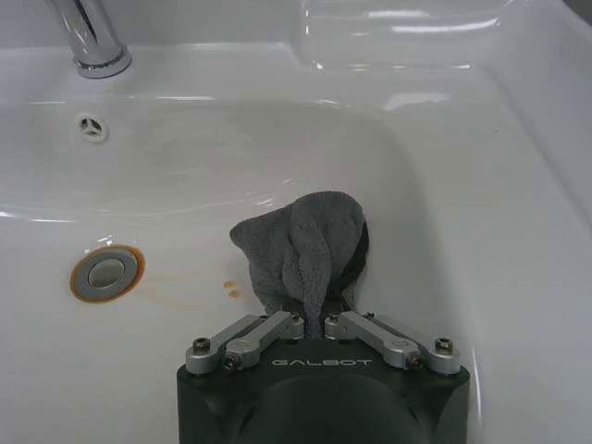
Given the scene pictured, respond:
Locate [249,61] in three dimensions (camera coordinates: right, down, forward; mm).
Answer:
(-35, -142, 310)

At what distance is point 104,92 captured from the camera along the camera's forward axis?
0.295 meters

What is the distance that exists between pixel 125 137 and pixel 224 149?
9.0cm

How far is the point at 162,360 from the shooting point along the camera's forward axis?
27.4 centimetres

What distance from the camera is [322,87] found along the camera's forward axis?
28.7cm

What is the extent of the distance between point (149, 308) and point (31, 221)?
162mm

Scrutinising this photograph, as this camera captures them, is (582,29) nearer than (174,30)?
Yes

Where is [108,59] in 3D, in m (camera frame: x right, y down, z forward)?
(-0.161, -0.147, 0.315)

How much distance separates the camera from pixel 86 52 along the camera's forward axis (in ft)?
1.014

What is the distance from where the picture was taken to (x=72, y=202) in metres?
0.355

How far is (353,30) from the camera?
0.304 metres

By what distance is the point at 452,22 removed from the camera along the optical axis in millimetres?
298

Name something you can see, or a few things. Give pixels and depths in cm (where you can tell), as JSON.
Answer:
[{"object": "drain", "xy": [106, 270], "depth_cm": 32.8}, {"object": "dark grey towel", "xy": [305, 244]}, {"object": "orange stain", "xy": [227, 285], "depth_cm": 30.8}]

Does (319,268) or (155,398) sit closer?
(319,268)

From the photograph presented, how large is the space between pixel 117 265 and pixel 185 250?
0.065 metres

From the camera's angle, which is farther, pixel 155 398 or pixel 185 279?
pixel 185 279

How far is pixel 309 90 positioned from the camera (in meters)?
0.286

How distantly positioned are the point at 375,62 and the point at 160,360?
29.4 centimetres
